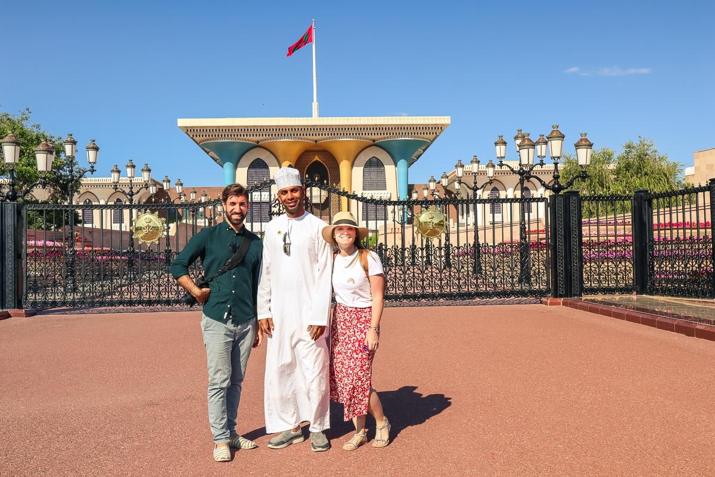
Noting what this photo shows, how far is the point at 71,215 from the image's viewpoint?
10.2 metres

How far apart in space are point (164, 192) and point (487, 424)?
47.0 metres

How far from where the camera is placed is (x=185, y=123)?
28.7m

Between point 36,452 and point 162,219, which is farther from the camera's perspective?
point 162,219

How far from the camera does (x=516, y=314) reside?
9.16 metres

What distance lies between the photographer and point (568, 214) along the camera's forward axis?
10.3 m

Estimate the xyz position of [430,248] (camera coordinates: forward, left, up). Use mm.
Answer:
(11930, -1592, -214)

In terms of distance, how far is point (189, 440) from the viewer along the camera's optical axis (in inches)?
140

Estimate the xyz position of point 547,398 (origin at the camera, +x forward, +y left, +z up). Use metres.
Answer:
(4.32, -1.50, -1.26)

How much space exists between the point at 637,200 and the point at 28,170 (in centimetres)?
2480

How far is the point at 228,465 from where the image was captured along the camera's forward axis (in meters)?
3.15

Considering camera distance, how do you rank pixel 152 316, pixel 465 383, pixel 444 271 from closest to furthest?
pixel 465 383
pixel 152 316
pixel 444 271

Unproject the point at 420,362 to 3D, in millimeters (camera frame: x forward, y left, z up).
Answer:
(5703, -662, -1296)

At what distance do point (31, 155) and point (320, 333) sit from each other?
27.5m

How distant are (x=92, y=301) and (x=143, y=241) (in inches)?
61.5

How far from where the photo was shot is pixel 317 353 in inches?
129

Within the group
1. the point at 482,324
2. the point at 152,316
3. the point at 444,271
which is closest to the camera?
the point at 482,324

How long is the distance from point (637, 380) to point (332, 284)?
124 inches

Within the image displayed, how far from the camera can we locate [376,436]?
3408mm

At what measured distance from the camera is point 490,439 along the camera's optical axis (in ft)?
11.4

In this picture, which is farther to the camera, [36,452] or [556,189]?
[556,189]

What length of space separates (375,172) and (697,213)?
2418 centimetres
